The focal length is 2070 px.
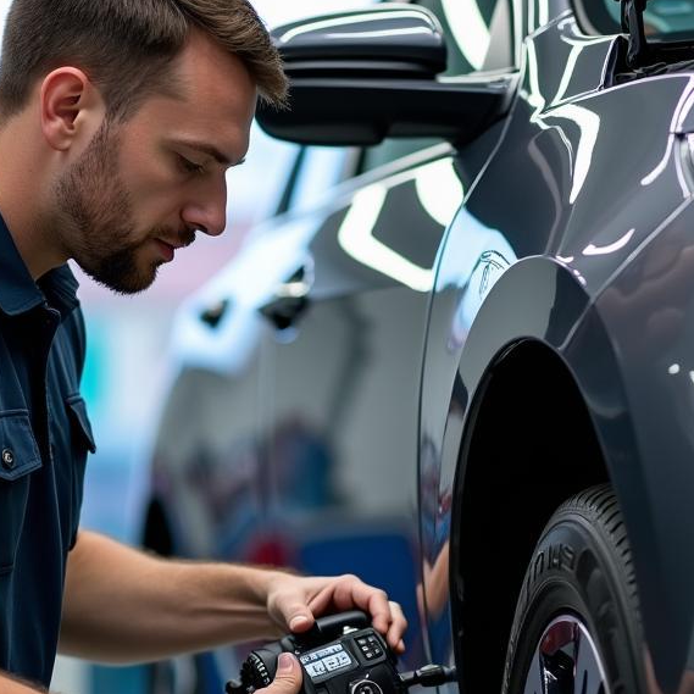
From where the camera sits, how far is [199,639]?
7.83ft

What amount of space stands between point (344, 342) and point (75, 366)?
486 mm

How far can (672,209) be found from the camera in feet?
5.29

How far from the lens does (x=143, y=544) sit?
3929 mm

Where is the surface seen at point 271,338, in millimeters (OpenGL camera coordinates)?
(-110, 12, -3016)

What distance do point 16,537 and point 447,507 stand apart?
481 mm

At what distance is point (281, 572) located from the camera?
2282mm

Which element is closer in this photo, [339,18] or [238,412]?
[339,18]

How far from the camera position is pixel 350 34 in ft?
7.54

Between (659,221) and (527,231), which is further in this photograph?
(527,231)

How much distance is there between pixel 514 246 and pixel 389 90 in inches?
14.4

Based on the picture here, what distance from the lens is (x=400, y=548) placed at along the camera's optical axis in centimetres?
236

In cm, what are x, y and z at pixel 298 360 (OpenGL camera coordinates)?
(-7, -2, -286)

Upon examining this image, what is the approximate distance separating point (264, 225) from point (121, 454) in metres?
4.44

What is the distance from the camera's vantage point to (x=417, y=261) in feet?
7.79

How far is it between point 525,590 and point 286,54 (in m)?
0.71

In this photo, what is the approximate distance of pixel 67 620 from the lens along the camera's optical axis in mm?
2402

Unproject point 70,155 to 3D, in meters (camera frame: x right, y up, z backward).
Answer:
(-0.25, 0.18, -1.90)

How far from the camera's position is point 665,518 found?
1533 millimetres

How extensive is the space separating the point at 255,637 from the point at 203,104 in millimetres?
721

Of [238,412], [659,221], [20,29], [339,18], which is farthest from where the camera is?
[238,412]

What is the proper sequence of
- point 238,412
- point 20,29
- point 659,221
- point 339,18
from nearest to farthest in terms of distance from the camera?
point 659,221 < point 20,29 < point 339,18 < point 238,412

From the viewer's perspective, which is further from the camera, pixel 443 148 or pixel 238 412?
pixel 238 412
